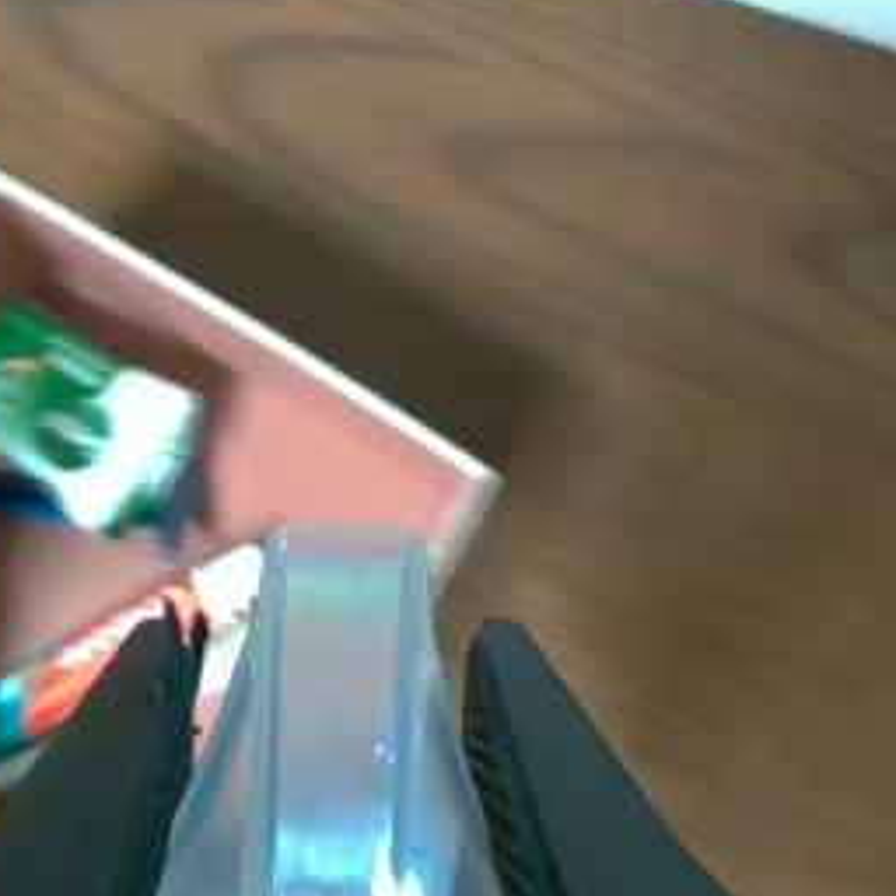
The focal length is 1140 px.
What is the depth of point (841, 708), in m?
0.372
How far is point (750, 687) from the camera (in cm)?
37.7
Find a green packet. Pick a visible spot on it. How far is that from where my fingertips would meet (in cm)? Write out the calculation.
Where the fingertips would meet: pixel (330, 713), depth ≈ 9.5 cm
Green packet: pixel (36, 400), depth ≈ 39.3 cm
Forward = object depth - fingertip depth = 39.3 - 9.5 = 29.8 cm
Right of the fingertips ≈ -10.2 cm
Down from the fingertips ≈ 0.1 cm
Distance = √(forward² + right² + down²) = √(29.8² + (-10.2)² + 0.1²) = 31.5 cm
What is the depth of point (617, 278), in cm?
42.9
